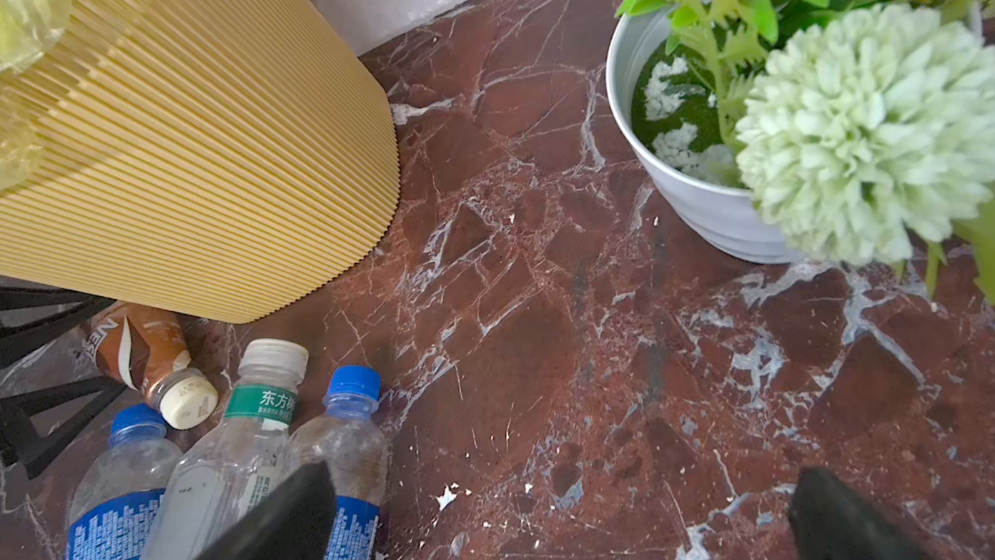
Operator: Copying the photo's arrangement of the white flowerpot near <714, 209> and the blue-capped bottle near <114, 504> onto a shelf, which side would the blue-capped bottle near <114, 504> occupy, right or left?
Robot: left
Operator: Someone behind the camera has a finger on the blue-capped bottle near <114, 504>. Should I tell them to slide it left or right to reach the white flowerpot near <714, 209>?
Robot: right
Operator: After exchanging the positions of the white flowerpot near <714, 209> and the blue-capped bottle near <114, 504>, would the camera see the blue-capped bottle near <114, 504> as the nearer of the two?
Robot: yes
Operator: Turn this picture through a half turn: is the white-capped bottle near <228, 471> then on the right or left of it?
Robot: right
